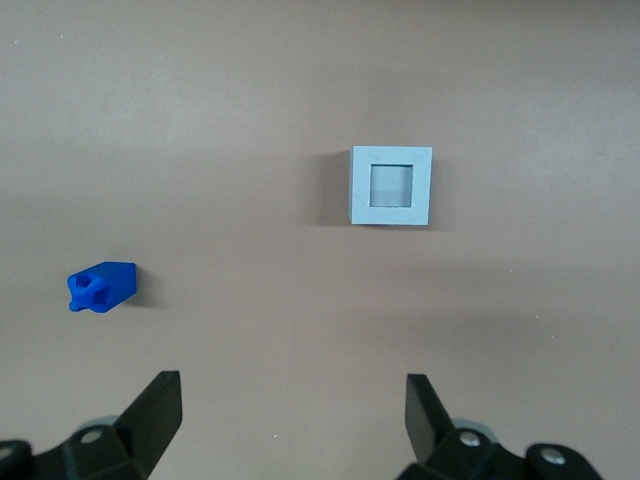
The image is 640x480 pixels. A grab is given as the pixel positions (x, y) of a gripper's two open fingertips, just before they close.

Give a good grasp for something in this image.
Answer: [[87, 264], [101, 314]]

